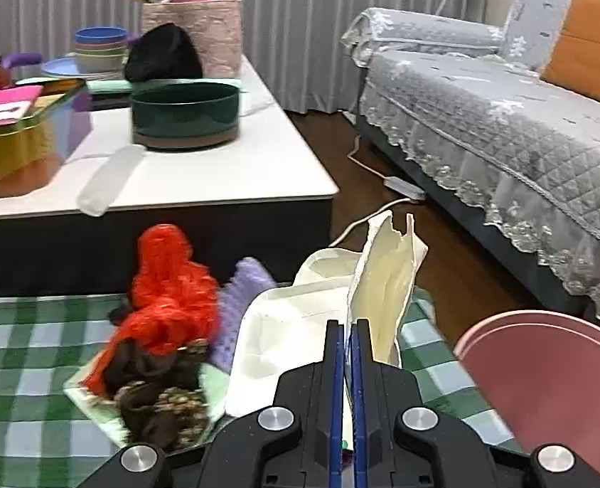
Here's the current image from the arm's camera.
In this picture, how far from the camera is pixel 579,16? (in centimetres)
116.5 cm

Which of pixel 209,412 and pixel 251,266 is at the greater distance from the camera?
Pixel 251,266

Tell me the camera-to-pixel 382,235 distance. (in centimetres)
14.5 cm

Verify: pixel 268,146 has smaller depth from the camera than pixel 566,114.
Yes

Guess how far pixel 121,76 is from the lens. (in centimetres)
76.7 cm

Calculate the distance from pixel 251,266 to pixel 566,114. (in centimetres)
86.8 cm

